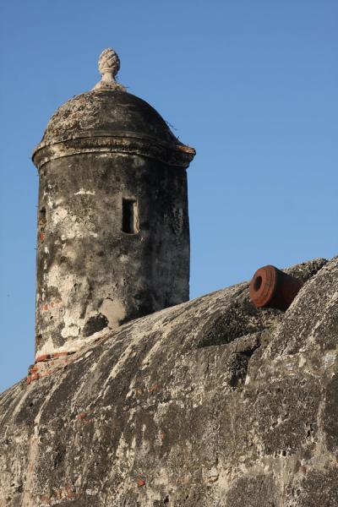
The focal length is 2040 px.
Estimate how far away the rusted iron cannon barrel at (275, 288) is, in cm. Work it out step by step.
Opposite edges: (251, 279), (292, 301)
True size ≈ 25.2 cm
Apparent size = √((292 − 251)² + (301 − 279)²) = 47 px
Distance from the camera = focal length × true size ÷ apparent size = 2040 × 25.2 ÷ 47 = 1093.8 cm
